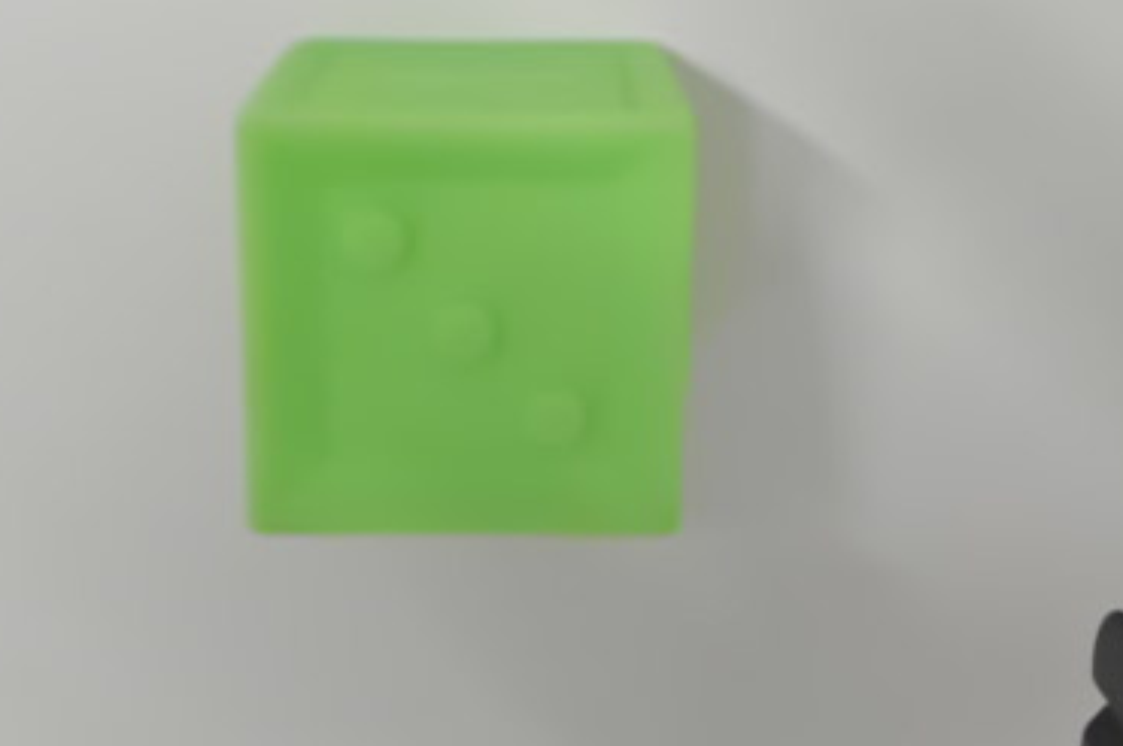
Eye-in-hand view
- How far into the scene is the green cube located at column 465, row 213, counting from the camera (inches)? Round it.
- Looks like 7in.
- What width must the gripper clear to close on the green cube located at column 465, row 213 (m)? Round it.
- It measures about 0.05m.
